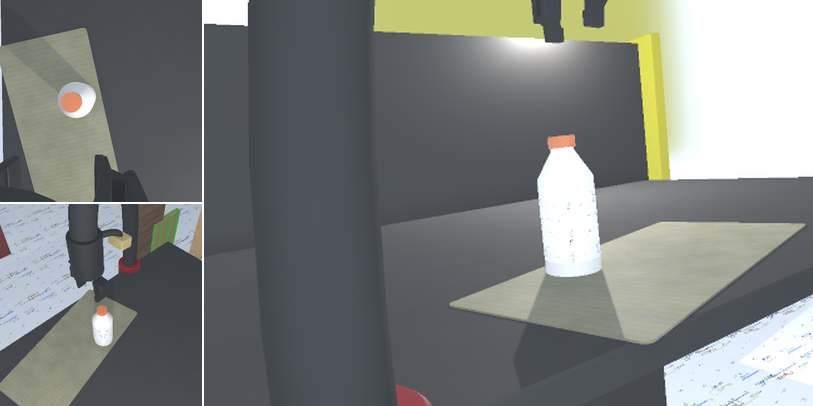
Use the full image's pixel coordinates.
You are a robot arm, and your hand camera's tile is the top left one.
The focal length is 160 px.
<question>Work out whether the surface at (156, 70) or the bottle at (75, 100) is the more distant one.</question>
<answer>the surface at (156, 70)</answer>
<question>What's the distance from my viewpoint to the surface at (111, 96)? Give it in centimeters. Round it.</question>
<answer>about 40 cm</answer>
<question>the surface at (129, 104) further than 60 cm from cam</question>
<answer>nope</answer>
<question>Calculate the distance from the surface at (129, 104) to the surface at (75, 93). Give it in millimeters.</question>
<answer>about 189 mm</answer>
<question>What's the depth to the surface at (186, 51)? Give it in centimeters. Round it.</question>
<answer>about 39 cm</answer>
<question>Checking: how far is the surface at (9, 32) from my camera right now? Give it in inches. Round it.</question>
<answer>about 15 in</answer>
